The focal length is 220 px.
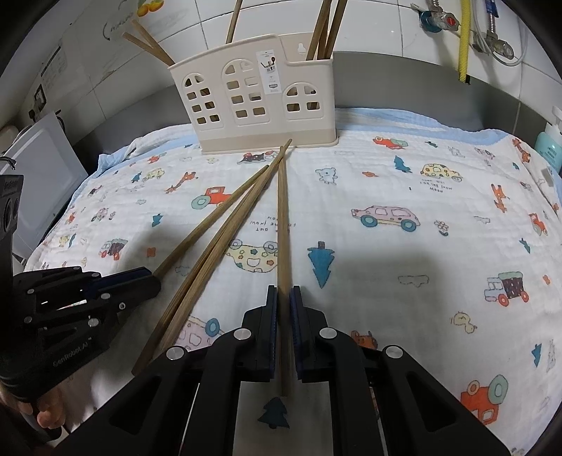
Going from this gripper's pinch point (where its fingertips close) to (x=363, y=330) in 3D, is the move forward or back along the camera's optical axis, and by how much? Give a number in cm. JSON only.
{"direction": "back", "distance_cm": 2.2}

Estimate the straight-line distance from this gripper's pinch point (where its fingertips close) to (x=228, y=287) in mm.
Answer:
38

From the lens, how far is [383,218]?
0.510 feet

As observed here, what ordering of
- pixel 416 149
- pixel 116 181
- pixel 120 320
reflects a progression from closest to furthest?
pixel 120 320 < pixel 416 149 < pixel 116 181

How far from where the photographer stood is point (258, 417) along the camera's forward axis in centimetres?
8.5

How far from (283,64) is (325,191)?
141 millimetres

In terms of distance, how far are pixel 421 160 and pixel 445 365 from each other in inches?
8.42

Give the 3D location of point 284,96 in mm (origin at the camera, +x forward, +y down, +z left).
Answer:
(198, -155, -5)

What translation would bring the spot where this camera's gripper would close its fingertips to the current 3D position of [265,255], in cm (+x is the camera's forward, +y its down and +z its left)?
(2.2, -2.4, 1.1)

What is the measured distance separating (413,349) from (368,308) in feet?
0.125

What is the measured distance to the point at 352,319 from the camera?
113 mm

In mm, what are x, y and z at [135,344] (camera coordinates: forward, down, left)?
(119, 78, 108)

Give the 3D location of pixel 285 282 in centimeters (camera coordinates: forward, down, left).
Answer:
(13.2, 2.7, -0.3)

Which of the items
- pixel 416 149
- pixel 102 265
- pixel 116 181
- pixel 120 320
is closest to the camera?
pixel 120 320

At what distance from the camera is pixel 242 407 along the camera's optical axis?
0.090 metres

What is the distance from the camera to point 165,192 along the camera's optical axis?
238mm

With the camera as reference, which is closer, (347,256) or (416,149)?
(347,256)

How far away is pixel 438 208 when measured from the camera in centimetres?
15.1

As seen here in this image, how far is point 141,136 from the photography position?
0.371 metres

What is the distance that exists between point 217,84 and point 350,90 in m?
0.214

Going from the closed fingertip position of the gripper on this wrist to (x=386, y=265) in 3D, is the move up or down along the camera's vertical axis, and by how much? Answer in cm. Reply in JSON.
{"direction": "up", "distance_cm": 1.9}

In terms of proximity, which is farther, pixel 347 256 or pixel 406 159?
pixel 406 159

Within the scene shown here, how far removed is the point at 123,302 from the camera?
0.113 meters

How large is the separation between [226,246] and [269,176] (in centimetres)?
9.0

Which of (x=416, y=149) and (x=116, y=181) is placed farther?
(x=116, y=181)

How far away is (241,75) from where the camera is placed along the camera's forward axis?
0.594 feet

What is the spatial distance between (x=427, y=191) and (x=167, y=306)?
0.799 feet
